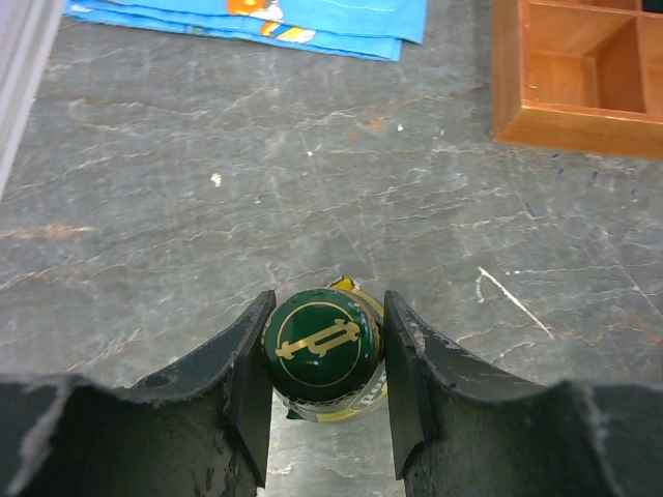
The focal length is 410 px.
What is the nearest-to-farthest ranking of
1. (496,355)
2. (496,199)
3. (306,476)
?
1. (306,476)
2. (496,355)
3. (496,199)

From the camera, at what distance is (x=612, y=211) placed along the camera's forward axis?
30.5 cm

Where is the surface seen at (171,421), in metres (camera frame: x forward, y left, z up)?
(0.032, 0.013, -0.014)

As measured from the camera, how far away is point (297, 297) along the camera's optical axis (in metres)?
0.112

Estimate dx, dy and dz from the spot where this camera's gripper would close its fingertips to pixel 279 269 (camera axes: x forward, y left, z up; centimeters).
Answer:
(13.3, 3.8, 0.4)

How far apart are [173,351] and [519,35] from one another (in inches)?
12.69

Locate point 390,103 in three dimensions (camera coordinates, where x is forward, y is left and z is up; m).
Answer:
(0.318, -0.041, 0.114)

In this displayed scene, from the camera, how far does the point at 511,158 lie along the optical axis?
1.022ft

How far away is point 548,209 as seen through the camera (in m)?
0.303

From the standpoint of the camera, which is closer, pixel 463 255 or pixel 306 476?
pixel 306 476

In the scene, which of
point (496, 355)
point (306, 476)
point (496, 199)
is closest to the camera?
point (306, 476)

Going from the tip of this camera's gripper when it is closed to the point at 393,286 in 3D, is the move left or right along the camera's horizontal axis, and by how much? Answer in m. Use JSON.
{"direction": "right", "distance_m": 0.041}

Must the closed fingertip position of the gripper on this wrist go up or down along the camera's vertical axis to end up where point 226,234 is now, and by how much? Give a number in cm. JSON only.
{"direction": "up", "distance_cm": 2.9}

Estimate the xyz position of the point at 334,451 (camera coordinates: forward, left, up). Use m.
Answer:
(0.256, 0.002, -0.130)

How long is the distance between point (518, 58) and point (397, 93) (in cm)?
8.9

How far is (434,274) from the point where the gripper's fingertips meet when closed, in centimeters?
15.5

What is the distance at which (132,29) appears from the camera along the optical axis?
1.057 ft

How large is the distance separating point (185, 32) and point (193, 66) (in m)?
0.030

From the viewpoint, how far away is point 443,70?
0.327m

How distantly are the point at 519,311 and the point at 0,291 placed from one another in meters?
0.356

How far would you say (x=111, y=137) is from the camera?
300 mm

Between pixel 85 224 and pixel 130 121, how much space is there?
8.4 cm

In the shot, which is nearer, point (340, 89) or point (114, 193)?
point (114, 193)

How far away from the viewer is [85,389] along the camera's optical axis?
34mm

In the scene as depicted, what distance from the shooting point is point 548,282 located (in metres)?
0.290

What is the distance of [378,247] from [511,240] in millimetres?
98

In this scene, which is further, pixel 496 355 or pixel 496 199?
pixel 496 199
